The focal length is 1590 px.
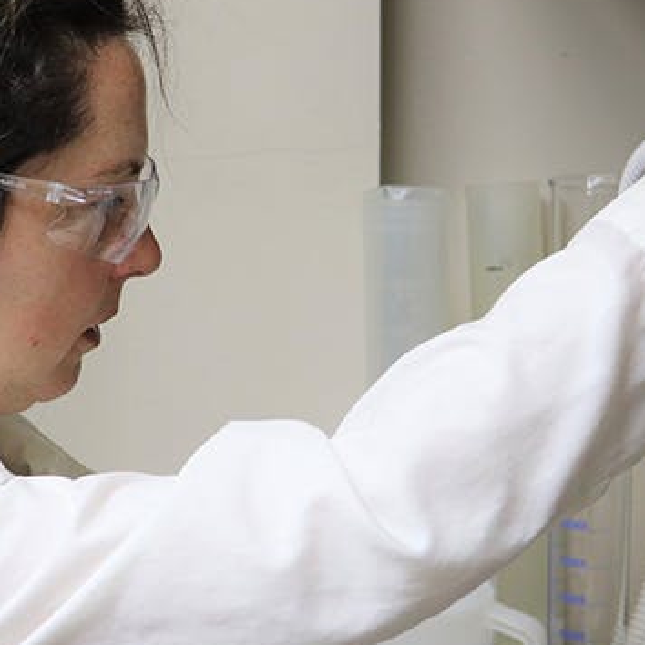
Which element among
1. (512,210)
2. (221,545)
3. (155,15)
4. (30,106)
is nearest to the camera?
(221,545)

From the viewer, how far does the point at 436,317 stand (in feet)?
5.91

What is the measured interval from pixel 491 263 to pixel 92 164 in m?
0.80

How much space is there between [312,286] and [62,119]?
0.80 metres

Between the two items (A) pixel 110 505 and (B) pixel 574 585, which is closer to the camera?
(A) pixel 110 505

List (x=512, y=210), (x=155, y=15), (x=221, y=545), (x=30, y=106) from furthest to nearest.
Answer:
(x=512, y=210) > (x=155, y=15) > (x=30, y=106) > (x=221, y=545)

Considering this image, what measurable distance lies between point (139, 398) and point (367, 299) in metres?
0.29

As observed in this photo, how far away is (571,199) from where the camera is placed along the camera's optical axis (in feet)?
5.93

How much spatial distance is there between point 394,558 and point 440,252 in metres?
0.94

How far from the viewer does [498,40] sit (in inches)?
71.7

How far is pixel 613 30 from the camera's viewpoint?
71.3 inches

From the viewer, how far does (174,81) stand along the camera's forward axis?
180cm

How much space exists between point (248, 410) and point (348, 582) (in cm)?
100

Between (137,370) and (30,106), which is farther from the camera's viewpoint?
(137,370)

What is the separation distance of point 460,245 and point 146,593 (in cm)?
103

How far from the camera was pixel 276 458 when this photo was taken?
0.92 meters

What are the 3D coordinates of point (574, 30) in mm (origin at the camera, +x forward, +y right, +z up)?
(1816, 286, 331)

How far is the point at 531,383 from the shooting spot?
0.89 metres

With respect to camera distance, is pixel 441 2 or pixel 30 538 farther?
pixel 441 2

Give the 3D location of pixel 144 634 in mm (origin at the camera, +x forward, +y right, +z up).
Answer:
(891, -100, -175)

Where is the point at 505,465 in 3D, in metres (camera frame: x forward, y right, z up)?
(0.89, 0.10, -0.08)

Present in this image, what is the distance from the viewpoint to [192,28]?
70.4 inches

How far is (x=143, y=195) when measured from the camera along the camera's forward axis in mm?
1110
